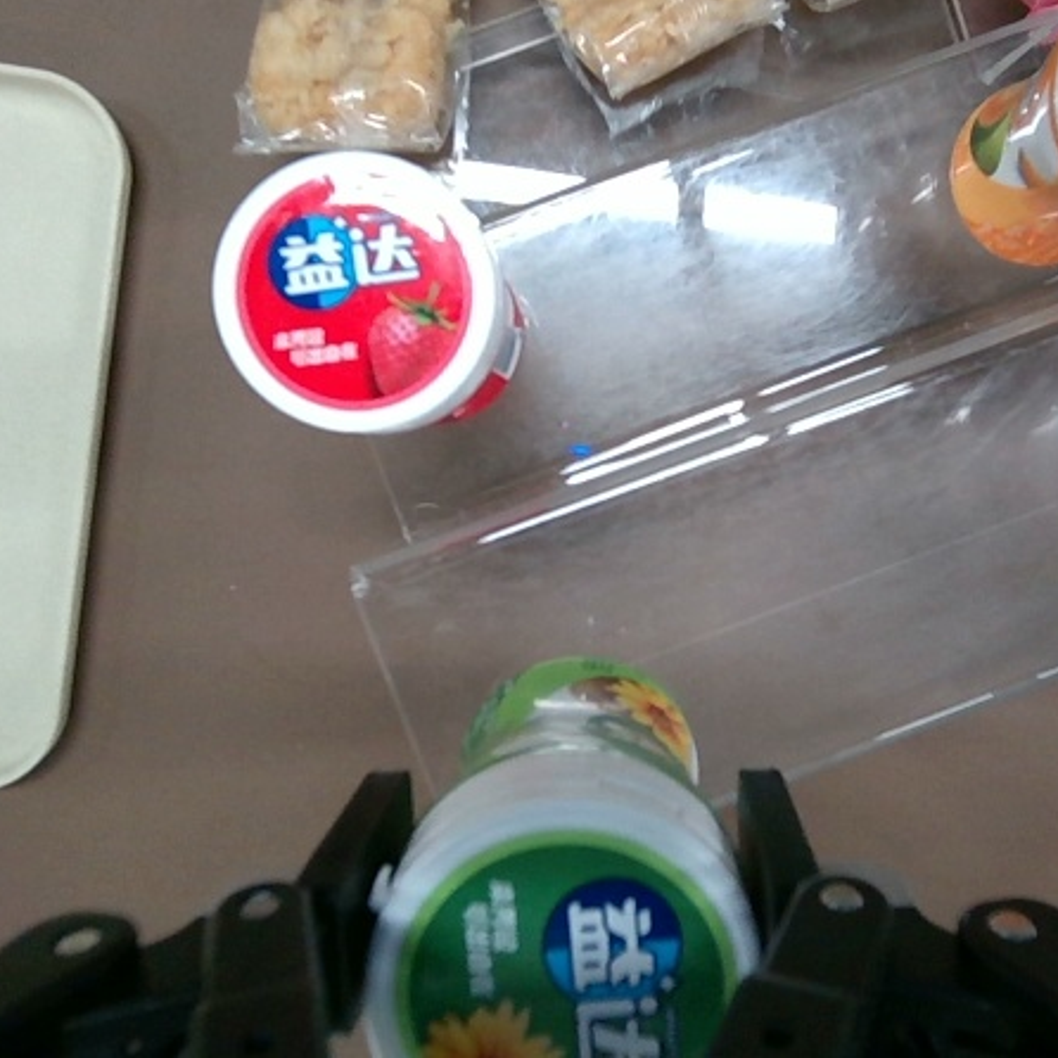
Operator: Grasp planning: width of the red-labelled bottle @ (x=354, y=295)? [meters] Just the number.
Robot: 0.055
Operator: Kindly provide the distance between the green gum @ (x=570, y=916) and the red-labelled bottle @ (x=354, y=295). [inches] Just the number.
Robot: 4.7
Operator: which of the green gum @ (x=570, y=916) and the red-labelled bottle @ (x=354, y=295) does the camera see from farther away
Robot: red-labelled bottle
